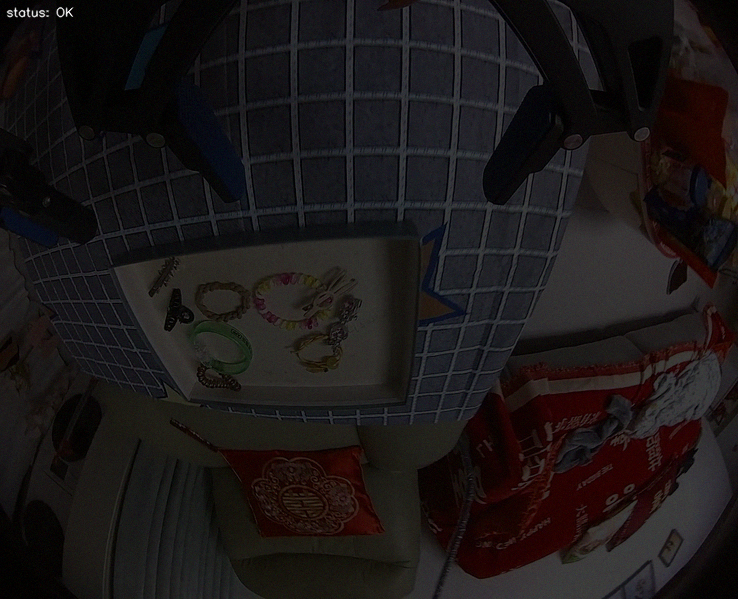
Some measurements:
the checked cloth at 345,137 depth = 185 mm.
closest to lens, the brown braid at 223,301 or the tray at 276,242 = The tray.
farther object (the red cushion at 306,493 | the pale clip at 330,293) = The red cushion.
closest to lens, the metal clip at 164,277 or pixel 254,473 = The metal clip at 164,277.
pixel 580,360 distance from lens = 842 mm.
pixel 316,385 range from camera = 328 mm.
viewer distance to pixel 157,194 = 193 mm.
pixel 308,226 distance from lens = 217 mm.
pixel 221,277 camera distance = 239 mm.
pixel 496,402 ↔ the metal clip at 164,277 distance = 804 mm.
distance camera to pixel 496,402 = 691 mm.
